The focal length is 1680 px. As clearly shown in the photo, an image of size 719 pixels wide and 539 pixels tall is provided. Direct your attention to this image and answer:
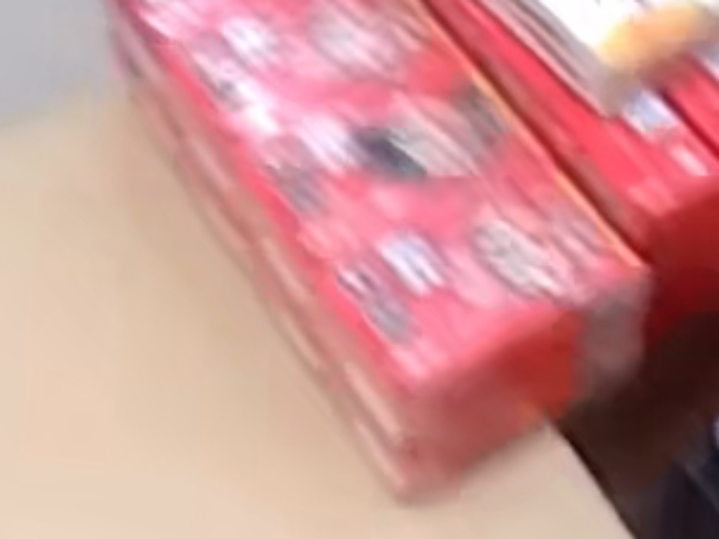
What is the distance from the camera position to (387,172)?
20.46 inches

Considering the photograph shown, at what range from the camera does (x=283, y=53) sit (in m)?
0.544

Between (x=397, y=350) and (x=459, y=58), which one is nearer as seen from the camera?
(x=397, y=350)

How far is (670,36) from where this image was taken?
1.643ft

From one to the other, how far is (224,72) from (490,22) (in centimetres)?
8.7

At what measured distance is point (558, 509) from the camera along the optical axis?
0.520 meters

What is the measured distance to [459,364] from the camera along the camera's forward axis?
48.4 cm

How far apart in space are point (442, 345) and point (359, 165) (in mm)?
71

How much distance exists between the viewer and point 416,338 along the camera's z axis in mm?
481

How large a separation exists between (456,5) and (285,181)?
0.084 meters

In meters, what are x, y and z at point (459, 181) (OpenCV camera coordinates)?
(0.031, -0.027, 0.519)

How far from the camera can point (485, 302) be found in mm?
491

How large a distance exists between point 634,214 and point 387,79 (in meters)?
0.096

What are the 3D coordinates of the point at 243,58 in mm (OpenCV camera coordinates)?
(-38, -68, 541)

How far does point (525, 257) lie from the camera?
0.502m

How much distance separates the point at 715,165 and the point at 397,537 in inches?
5.84

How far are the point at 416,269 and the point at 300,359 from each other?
6.2 cm

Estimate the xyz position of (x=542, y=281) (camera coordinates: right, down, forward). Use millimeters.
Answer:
(53, 3, 490)

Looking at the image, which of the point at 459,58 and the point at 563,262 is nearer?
the point at 563,262

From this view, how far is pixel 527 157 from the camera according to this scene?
52.2 cm
